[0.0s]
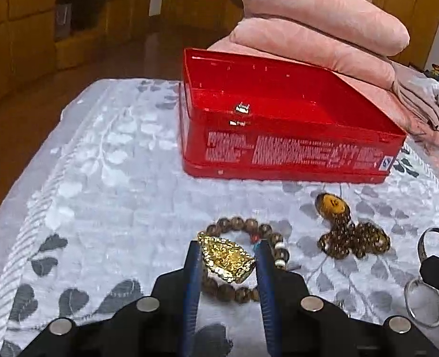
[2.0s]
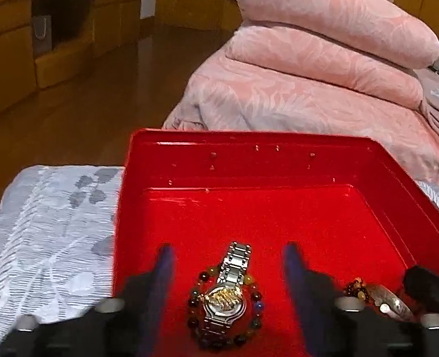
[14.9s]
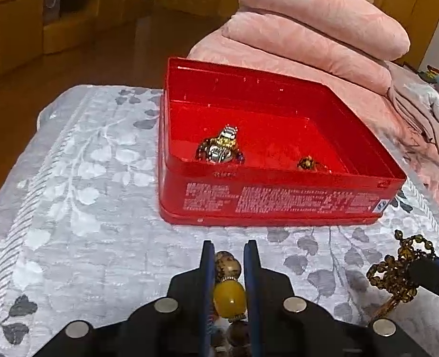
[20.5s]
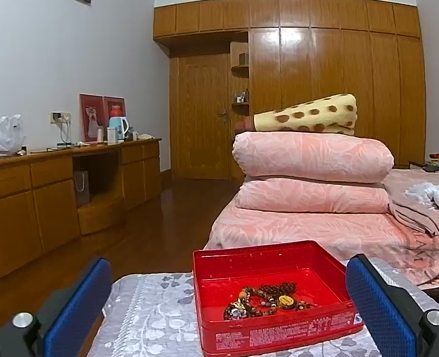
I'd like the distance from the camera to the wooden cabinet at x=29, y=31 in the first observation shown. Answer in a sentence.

The distance from the camera to the wooden cabinet at x=29, y=31 in the first observation shown is 48.2 inches.

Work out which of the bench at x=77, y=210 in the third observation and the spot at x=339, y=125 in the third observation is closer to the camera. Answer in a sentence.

In the depth comparison of the bench at x=77, y=210 in the third observation and the spot at x=339, y=125 in the third observation, the closer one is the bench at x=77, y=210 in the third observation.

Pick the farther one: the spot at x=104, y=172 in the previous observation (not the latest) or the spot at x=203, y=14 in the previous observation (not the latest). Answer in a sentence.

When the spot at x=104, y=172 in the previous observation (not the latest) and the spot at x=203, y=14 in the previous observation (not the latest) are compared by camera distance, the farther is the spot at x=203, y=14 in the previous observation (not the latest).

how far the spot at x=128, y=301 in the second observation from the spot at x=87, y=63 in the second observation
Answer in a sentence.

Measured point to point, the spot at x=128, y=301 in the second observation and the spot at x=87, y=63 in the second observation are 81.3 inches apart.

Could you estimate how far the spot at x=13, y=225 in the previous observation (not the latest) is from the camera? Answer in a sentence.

The camera is separated from the spot at x=13, y=225 in the previous observation (not the latest) by 7.7 inches.

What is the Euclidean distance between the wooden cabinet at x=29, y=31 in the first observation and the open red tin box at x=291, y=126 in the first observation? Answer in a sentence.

The wooden cabinet at x=29, y=31 in the first observation and the open red tin box at x=291, y=126 in the first observation sit about 65.9 inches from each other.

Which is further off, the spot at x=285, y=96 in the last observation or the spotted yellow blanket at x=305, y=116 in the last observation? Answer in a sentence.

In terms of distance to the camera, between the spot at x=285, y=96 in the last observation and the spotted yellow blanket at x=305, y=116 in the last observation the larger belongs to the spot at x=285, y=96 in the last observation.

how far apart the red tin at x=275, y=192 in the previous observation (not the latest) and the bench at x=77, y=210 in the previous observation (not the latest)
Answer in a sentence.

The distance of the red tin at x=275, y=192 in the previous observation (not the latest) from the bench at x=77, y=210 in the previous observation (not the latest) is about 6.6 inches.

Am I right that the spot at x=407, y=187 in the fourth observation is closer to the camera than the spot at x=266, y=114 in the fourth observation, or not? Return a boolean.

False

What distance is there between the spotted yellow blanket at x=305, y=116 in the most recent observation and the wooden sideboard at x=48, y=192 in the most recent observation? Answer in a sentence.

Measured point to point, the spotted yellow blanket at x=305, y=116 in the most recent observation and the wooden sideboard at x=48, y=192 in the most recent observation are 58.8 inches apart.

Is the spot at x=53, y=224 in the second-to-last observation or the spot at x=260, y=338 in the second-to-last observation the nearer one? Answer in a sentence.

Between the spot at x=53, y=224 in the second-to-last observation and the spot at x=260, y=338 in the second-to-last observation, the lens is nearest to the spot at x=260, y=338 in the second-to-last observation.

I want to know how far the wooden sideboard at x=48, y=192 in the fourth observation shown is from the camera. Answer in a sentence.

The depth of the wooden sideboard at x=48, y=192 in the fourth observation shown is 61.4 inches.

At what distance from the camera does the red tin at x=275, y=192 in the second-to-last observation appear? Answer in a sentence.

The red tin at x=275, y=192 in the second-to-last observation is at a depth of 9.3 inches.

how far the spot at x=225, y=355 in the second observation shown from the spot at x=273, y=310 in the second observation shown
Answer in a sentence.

The direct distance between the spot at x=225, y=355 in the second observation shown and the spot at x=273, y=310 in the second observation shown works out to 2.0 inches.

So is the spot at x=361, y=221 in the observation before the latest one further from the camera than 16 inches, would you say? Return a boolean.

False

